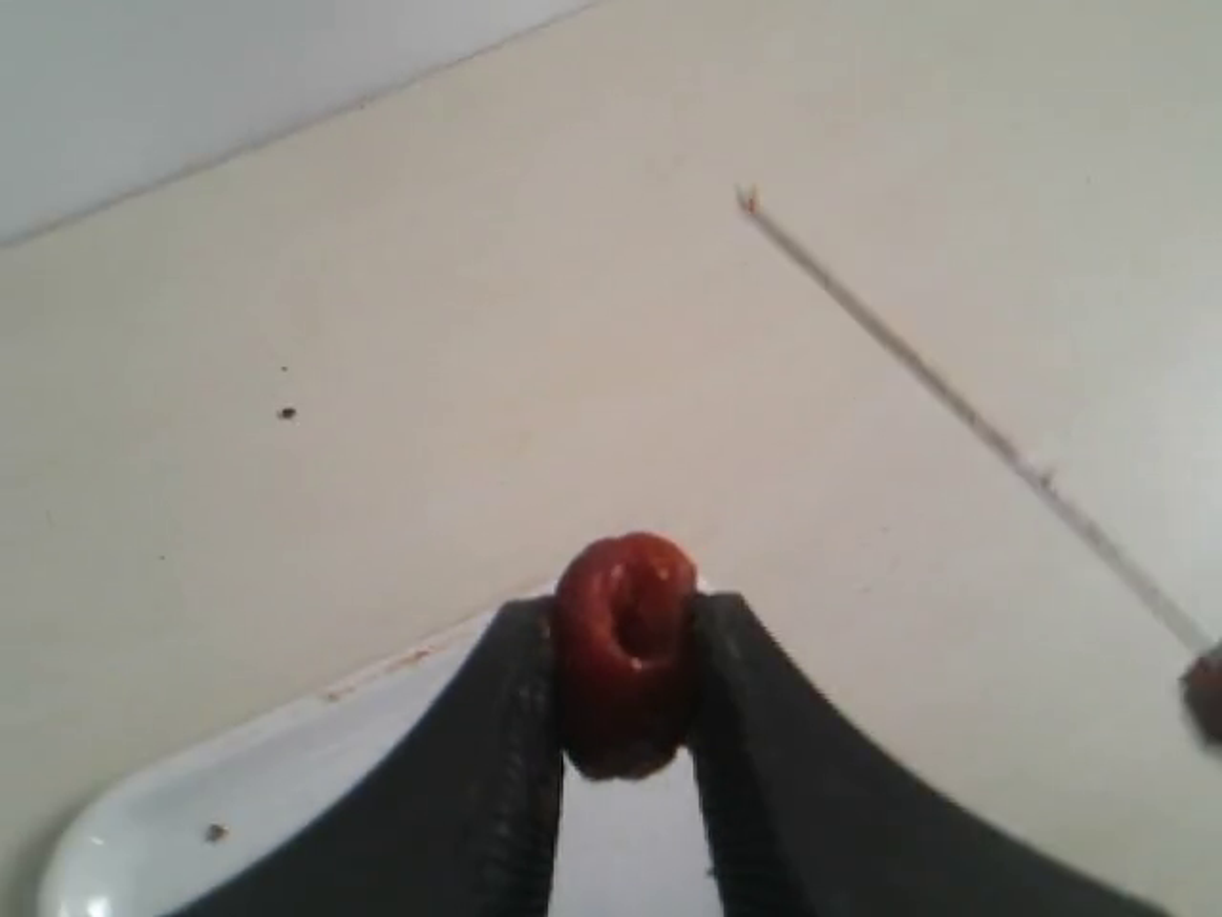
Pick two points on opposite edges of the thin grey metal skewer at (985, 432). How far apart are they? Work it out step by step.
Actual span: about 22.0 cm
Edge pixels: (740, 191), (1207, 650)
Span in the image = sqrt((1207 - 740)^2 + (650 - 191)^2) = 655 px
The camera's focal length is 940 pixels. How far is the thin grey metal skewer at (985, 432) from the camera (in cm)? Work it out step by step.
Depth = focal length * actual span / span in the image = 940 * 22.0 / 655 = 31.6 cm
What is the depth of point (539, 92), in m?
0.378
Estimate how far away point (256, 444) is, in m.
0.309
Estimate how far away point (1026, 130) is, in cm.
38.1
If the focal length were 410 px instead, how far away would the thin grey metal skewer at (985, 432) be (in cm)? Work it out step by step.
Depth = focal length * actual span / span in the image = 410 * 22.0 / 655 = 13.8 cm
